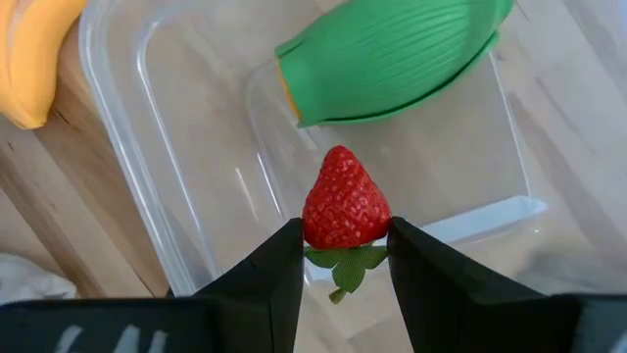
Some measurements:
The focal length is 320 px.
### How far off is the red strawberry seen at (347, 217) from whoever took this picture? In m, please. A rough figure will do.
About 0.10 m

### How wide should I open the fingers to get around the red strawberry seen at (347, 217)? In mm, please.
About 25 mm

